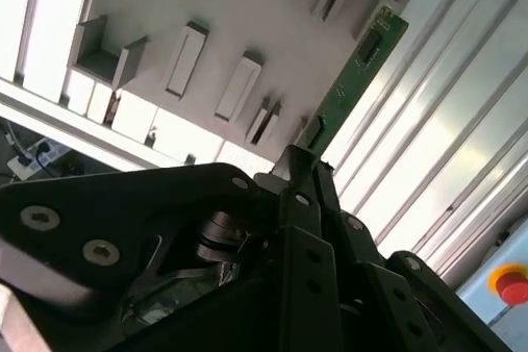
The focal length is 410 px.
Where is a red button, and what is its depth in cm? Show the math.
Position in the image: (514, 290)
Edges: (508, 274), (522, 303)
Apparent span = √((522 − 508)² + (303 − 274)²) = 32 px
Actual span ≈ 2.9 cm
Depth = focal length × actual span / apparent span = 410 × 2.9 / 32 = 37.2 cm
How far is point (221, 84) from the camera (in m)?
0.332
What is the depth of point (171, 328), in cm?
6.8
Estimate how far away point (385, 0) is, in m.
0.275
